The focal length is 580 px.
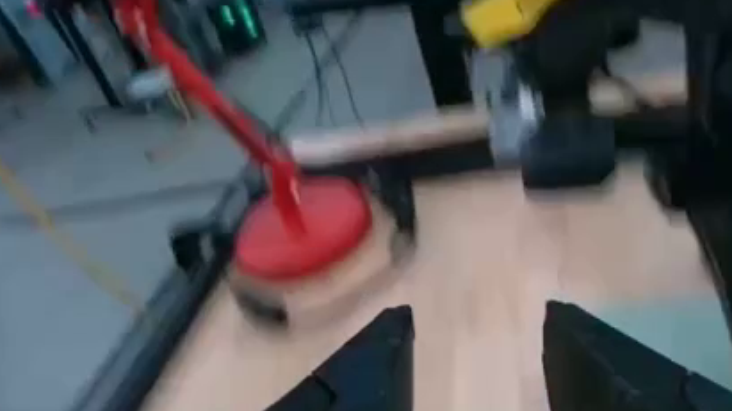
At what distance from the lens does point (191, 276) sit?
0.593 metres

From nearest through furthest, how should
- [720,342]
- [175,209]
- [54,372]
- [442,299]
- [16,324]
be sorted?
[720,342] < [442,299] < [54,372] < [16,324] < [175,209]

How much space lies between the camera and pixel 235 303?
55.7 cm

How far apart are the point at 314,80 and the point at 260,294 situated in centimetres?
340.3

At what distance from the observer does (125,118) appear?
14.736ft

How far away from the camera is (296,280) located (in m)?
0.552

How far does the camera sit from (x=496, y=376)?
0.388 meters

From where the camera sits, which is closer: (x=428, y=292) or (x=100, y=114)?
(x=428, y=292)

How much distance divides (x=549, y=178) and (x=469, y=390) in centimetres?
22.5

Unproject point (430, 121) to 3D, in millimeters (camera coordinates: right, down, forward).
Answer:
(84, -108, 743)

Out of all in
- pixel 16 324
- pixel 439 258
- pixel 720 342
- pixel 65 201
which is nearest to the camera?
pixel 720 342

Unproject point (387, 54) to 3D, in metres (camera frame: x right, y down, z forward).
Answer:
(0.145, -0.967, 3.716)

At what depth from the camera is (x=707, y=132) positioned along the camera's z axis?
0.190 metres

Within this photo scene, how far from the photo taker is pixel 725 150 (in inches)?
7.47

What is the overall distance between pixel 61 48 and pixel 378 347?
21.827 feet

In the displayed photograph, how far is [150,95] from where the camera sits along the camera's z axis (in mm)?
4164

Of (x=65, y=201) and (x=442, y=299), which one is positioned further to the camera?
(x=65, y=201)

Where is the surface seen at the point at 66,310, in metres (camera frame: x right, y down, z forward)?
(-1.185, 0.421, 2.398)

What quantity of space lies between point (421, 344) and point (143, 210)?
9.202 ft

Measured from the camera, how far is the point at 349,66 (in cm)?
370.7

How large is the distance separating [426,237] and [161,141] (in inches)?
140.76

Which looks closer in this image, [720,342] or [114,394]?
[720,342]

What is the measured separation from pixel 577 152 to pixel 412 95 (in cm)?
287.1
